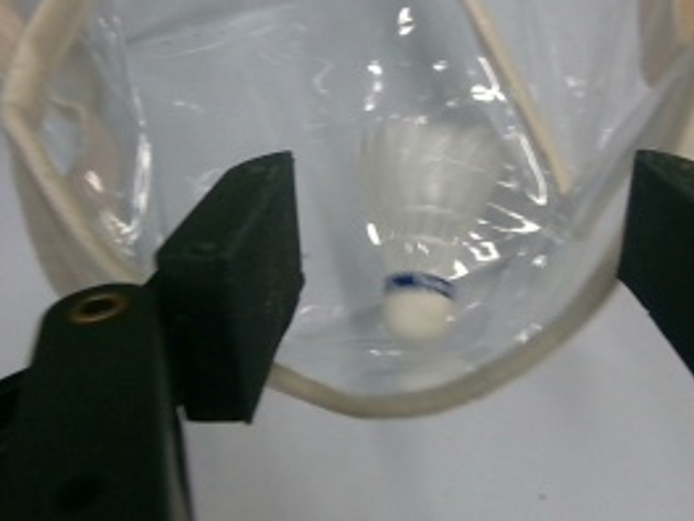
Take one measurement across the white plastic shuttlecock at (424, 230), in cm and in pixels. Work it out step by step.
True size ≈ 12.7 cm
Edges: (414, 341), (435, 123)
Apparent size = sqrt((435 - 414)^2 + (341 - 123)^2) = 219 px
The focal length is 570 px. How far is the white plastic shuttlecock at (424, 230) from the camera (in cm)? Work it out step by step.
Depth = focal length * true size / apparent size = 570 * 12.7 / 219 = 33.1 cm
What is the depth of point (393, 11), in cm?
37.0
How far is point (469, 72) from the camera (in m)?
0.357
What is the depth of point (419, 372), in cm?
29.2
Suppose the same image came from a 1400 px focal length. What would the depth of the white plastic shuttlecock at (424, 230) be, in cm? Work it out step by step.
Depth = focal length * true size / apparent size = 1400 * 12.7 / 219 = 81.2 cm
